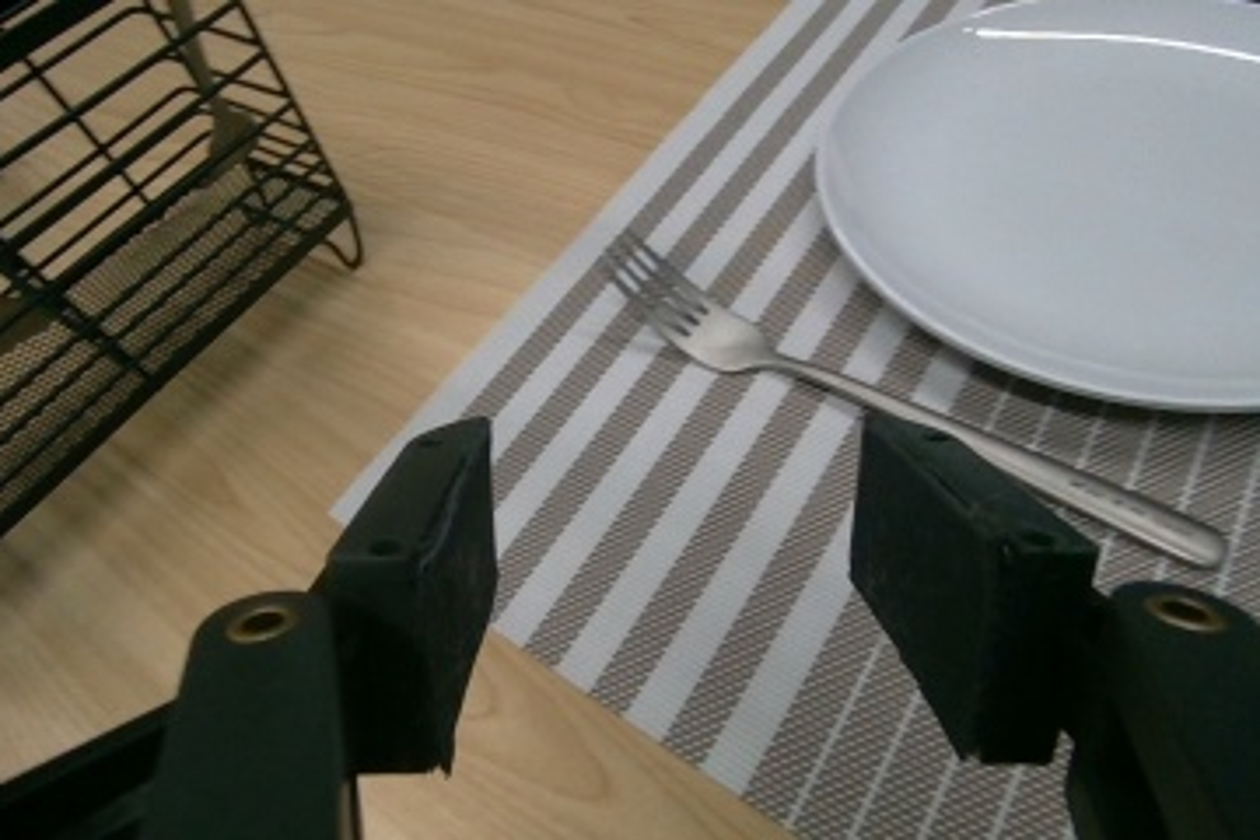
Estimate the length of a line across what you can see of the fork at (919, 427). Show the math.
Actual span ~ 20.0 cm
Endpoints: (605, 268), (1202, 570)
Span in pixels = sqrt((1202 - 605)**2 + (570 - 268)**2) = 669 px
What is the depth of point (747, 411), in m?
0.24
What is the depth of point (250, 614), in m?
0.07
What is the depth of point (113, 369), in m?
0.29
